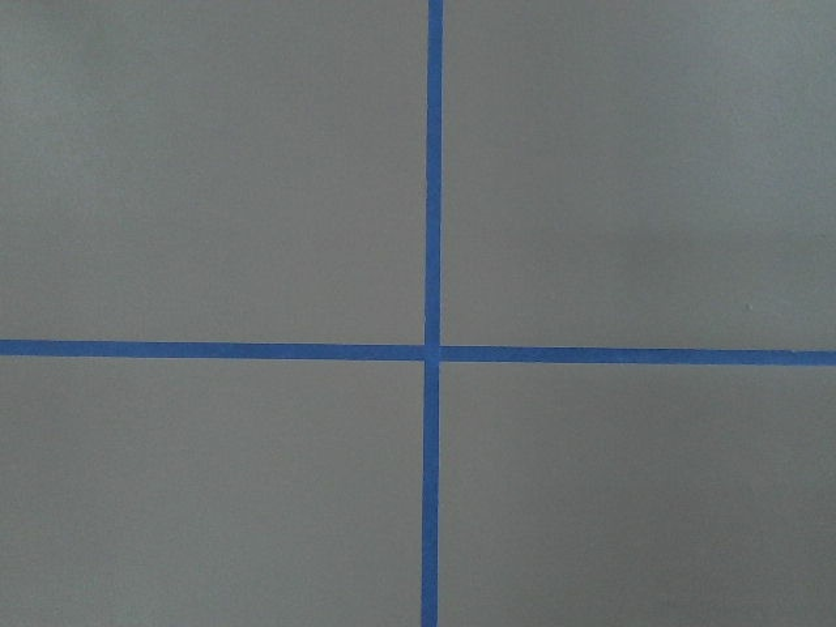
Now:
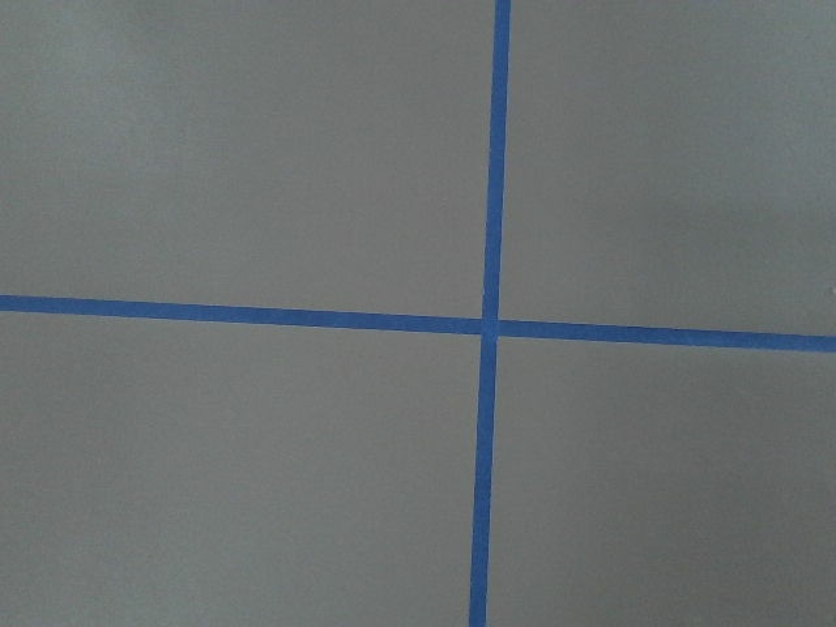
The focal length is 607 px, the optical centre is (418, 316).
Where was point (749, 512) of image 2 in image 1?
[681, 519]
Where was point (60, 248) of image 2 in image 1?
[7, 291]
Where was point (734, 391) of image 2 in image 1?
[663, 404]
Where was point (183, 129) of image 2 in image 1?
[128, 171]
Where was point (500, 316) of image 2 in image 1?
[442, 342]
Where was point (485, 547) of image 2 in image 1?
[434, 566]
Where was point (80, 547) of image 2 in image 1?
[33, 588]
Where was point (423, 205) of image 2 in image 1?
[365, 238]
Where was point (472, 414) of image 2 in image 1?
[418, 438]
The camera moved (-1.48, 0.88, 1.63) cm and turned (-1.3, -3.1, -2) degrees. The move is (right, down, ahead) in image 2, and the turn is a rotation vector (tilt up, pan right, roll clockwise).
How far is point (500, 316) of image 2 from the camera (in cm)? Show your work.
Match in image 1: (442, 342)
Lens distortion: small
Corrected for the turn = (442, 342) rotated by (1.3, 3.1, 2) degrees = (474, 330)
Parallax in x = 474 − 500 = -26 px
Pixels from centre = 474 − 418 = 56 px
Depth = (focal length × move right − pixels from centre × move ahead) ÷ parallax = (607 × (-1.48) − 56 × 1.63) ÷ (-26) = (-898.36 − 91.28) ÷ (-26) = -989.64 ÷ (-26) = 38.1 cm
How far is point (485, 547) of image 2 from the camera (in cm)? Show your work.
Match in image 1: (434, 566)
Lens distortion: small
Corrected for the turn = (434, 566) rotated by (1.3, 3.1, 2) degrees = (458, 552)
Parallax in x = 458 − 485 = -27 px
Pixels from centre = 458 − 418 = 40 px
Depth = (focal length × move right − pixels from centre × move ahead) ÷ parallax = (607 × (-1.48) − 40 × 1.63) ÷ (-27) = (-898.36 − 65.2) ÷ (-27) = -963.56 ÷ (-27) = 35.7 cm
